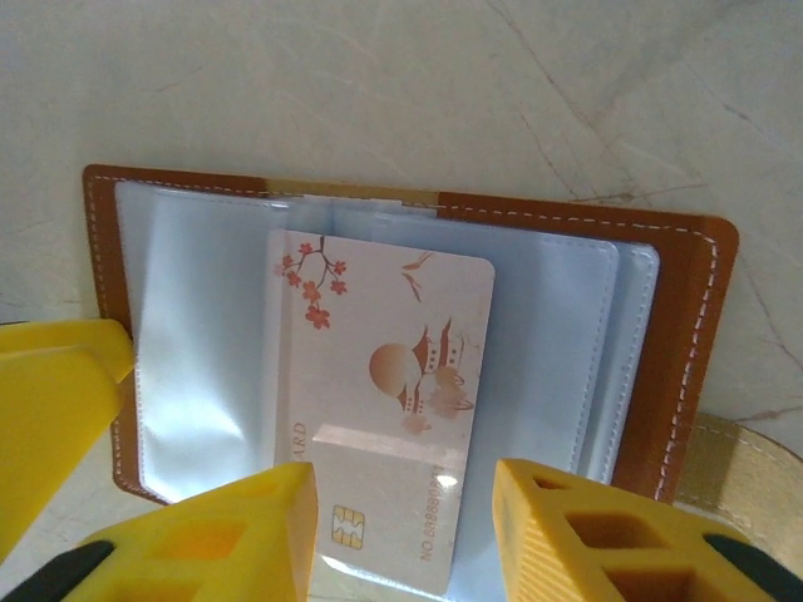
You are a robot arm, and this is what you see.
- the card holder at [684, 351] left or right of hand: Right.
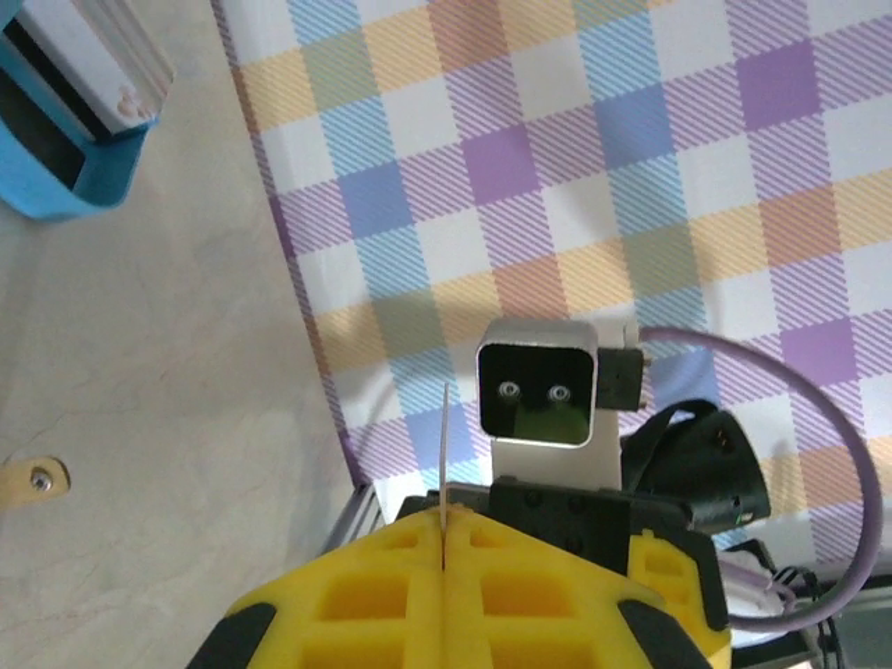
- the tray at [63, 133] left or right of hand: Left.
